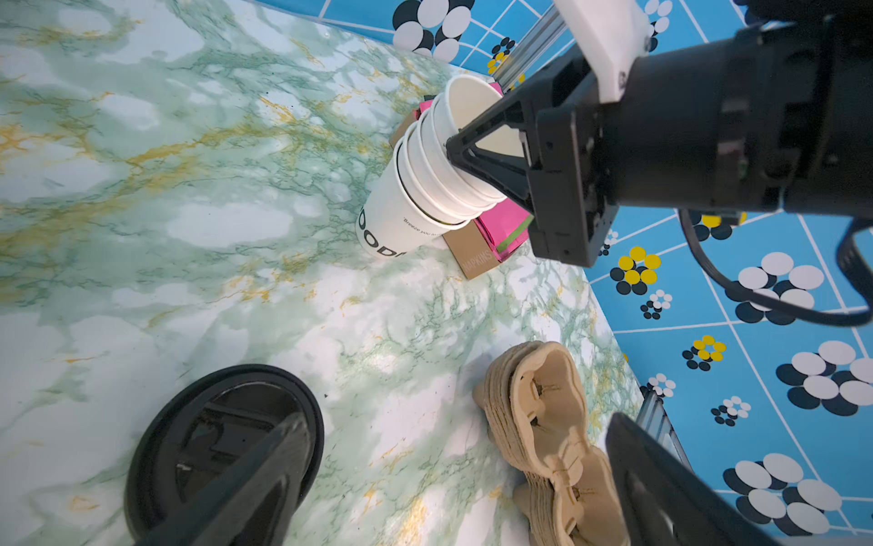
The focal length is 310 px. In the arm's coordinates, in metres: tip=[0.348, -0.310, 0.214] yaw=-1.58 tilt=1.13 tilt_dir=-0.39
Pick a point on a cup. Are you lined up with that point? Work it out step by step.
Cup: pixel (392, 226)
Spot straight below the gripper: (284, 440)
Gap right in the picture: about 0.030 m
Gap up in the picture: about 0.150 m
Picture right, in the arm's axes = (cos(yaw), sin(yaw)) = (cos(-1.58), sin(-1.58)) = (-0.009, -1.000)
Picture up, in the arm's axes = (-sin(yaw), cos(yaw)) = (1.000, -0.009)
Move = gap right * picture right + gap up * picture up = 0.030 * (-0.009, -1.000) + 0.150 * (1.000, -0.009) = (0.150, -0.031) m
New position = tip + move = (0.348, -0.310) + (0.150, -0.031) = (0.498, -0.341) m
Distance to move = sqrt(0.150^2 + (-0.031)^2) = 0.153 m
Lined up (within 0.02 m)? 0.153 >= 0.02, so no
